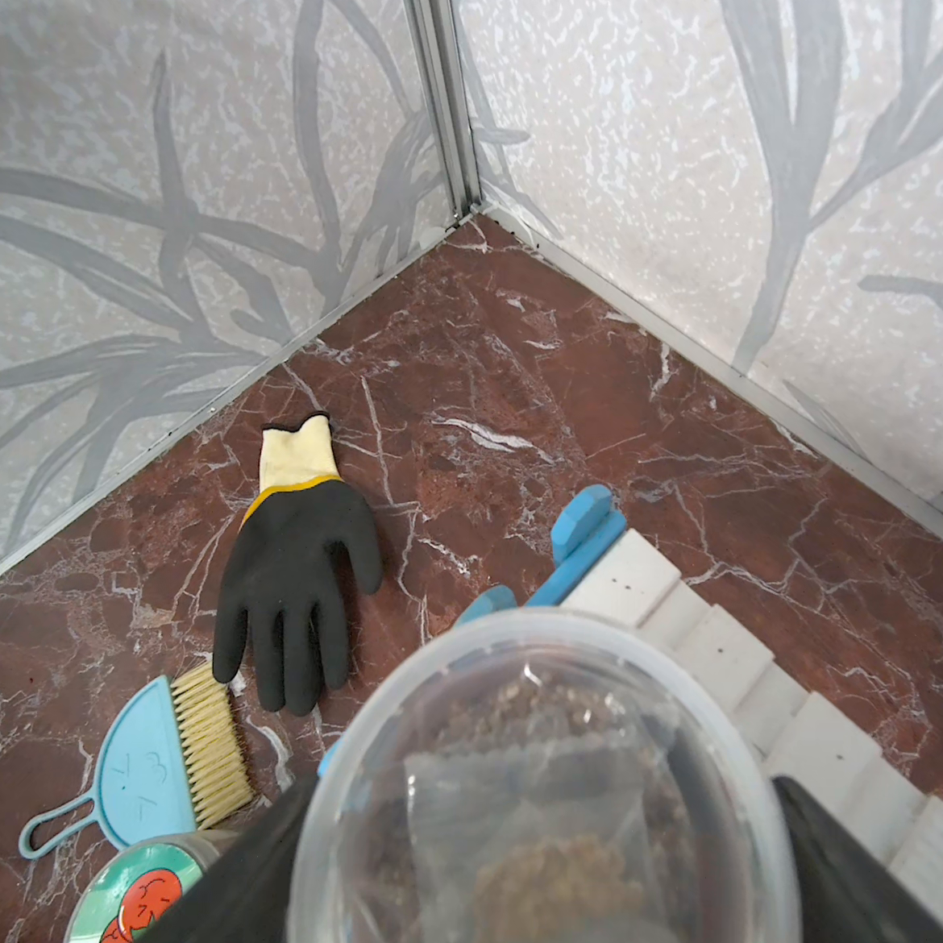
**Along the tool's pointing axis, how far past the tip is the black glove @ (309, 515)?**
Ignoring sideways offset, the black glove @ (309, 515) is ahead of the fingertips along the approach axis by 13.2 in.

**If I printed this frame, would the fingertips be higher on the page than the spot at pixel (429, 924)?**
Yes.

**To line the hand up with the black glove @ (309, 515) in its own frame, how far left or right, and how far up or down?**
In gripper coordinates, pointing the fingers straight at the black glove @ (309, 515) calls for a shift of 7.8 in to the left and 5.4 in down.

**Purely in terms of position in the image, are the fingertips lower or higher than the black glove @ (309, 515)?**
The fingertips are lower in the image.

